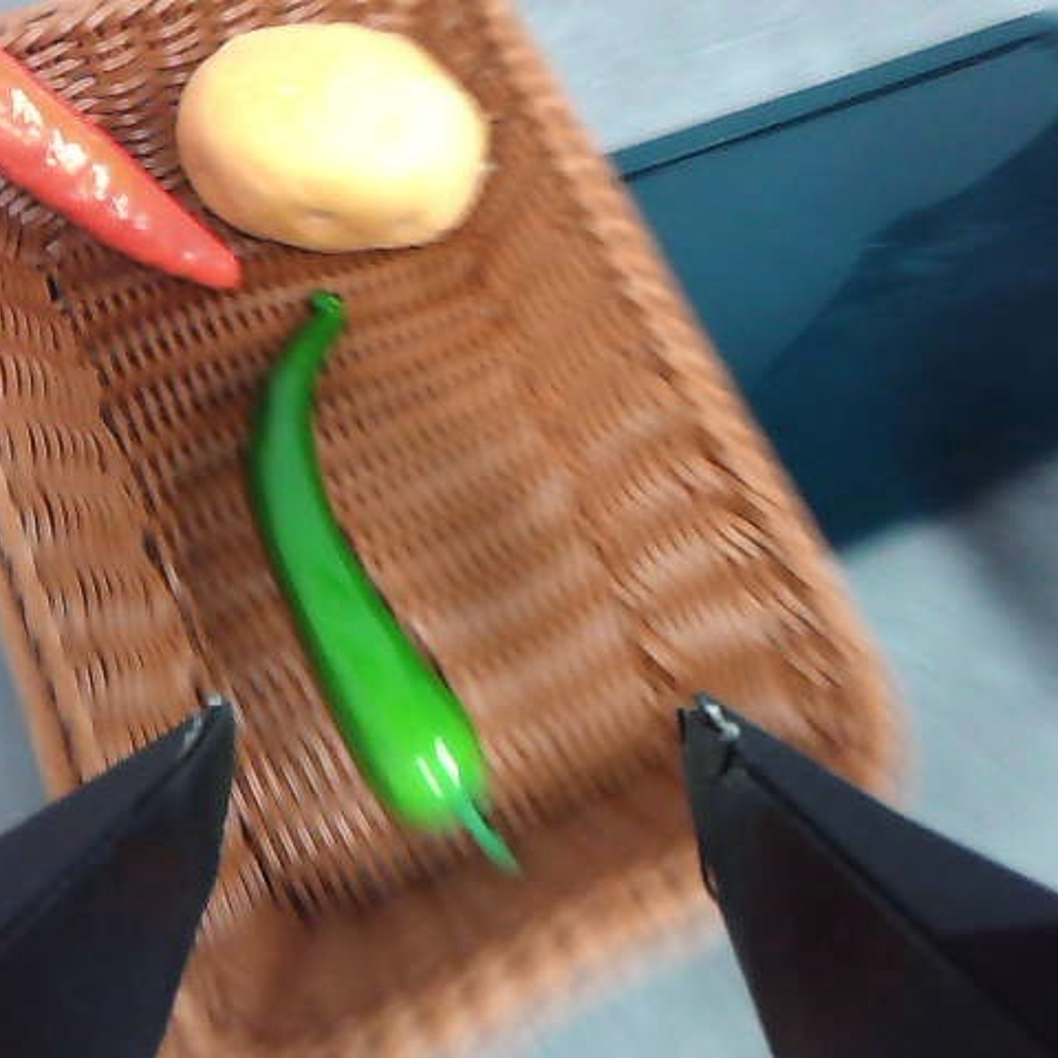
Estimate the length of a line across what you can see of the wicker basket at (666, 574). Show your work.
True size: about 19.9 cm
Opposite edges: (0, 631), (702, 333)
Size in pixels = sqrt((702 - 0)^2 + (631 - 333)^2) = 763 px
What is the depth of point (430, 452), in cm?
31.6
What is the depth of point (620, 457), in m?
0.299
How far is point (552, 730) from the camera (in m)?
0.292
